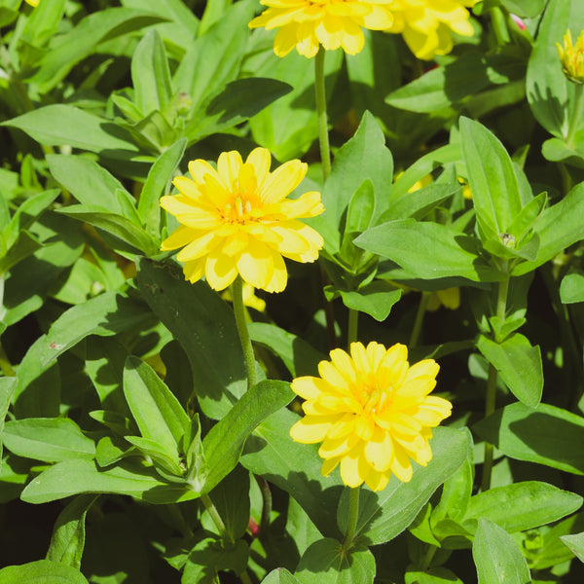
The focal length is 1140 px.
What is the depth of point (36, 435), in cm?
39.1
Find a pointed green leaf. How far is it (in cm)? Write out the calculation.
Location: (198, 332)
Edges: (143, 258), (235, 400)
Span in the image = √((235 - 143)² + (400 - 258)²) = 169 px
Physical span ≈ 6.0 cm
Distance = focal length × physical span / span in the image = 1140 × 6.0 / 169 = 40.5 cm
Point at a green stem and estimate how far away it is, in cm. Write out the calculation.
Location: (492, 381)
Edges: (483, 492), (506, 264)
Span in the image = √((506 - 483)² + (492 - 264)²) = 229 px
Physical span ≈ 8.5 cm
Distance = focal length × physical span / span in the image = 1140 × 8.5 / 229 = 42.3 cm
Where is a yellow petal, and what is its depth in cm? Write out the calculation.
Location: (311, 428)
Edges: (291, 436), (338, 418)
Span in the image = √((338 - 291)² + (436 - 418)²) = 50 px
Physical span ≈ 1.4 cm
Distance = focal length × physical span / span in the image = 1140 × 1.4 / 50 = 31.9 cm
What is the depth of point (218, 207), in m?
0.351
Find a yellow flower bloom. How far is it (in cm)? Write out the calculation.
Location: (370, 414)
Edges: (290, 429), (446, 400)
Span in the image = √((446 - 290)² + (429 - 400)²) = 159 px
Physical span ≈ 4.5 cm
Distance = focal length × physical span / span in the image = 1140 × 4.5 / 159 = 32.3 cm
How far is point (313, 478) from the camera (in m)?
0.390
